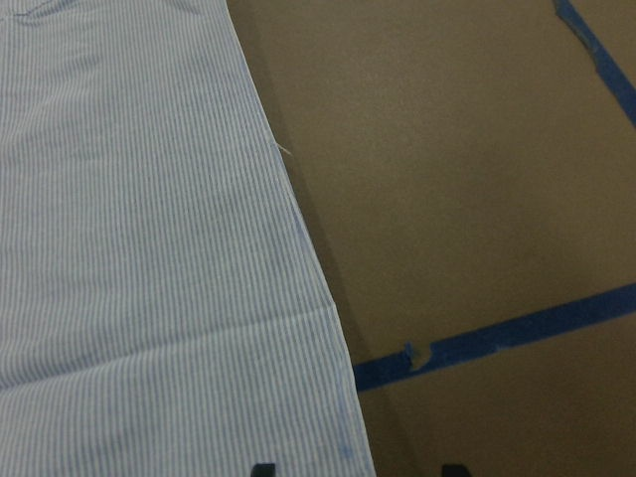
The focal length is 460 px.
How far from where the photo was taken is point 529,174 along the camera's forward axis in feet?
0.64

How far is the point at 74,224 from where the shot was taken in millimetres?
222

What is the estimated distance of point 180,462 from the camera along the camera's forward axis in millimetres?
167

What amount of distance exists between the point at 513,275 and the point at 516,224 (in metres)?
0.02

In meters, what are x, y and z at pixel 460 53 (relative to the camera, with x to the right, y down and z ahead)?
(0.071, -0.092, 0.229)

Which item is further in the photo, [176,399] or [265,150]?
[265,150]

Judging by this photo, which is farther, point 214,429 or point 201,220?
point 201,220

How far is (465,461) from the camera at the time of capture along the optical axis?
0.511 ft

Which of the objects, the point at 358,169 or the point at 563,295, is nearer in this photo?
the point at 563,295

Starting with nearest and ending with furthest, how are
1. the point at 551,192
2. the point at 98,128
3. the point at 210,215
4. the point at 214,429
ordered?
the point at 214,429 → the point at 551,192 → the point at 210,215 → the point at 98,128

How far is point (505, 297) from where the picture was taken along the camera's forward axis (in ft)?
0.58

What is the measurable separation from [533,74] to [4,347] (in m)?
0.27

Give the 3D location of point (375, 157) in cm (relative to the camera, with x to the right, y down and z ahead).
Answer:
(2.6, -3.7, 21.2)

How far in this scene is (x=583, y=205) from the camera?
18.7cm

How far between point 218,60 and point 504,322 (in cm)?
19.6

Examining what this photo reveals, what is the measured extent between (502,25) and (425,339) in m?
0.17

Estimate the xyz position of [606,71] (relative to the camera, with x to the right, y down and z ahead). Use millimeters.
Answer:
(133, -77, 211)

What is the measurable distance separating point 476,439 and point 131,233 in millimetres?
168

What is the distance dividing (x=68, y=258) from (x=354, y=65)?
0.554 ft

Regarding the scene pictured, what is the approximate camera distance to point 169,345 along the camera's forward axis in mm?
188

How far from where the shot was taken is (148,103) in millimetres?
247

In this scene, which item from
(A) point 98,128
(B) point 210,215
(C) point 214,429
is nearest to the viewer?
(C) point 214,429

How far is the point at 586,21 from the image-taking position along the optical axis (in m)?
0.23
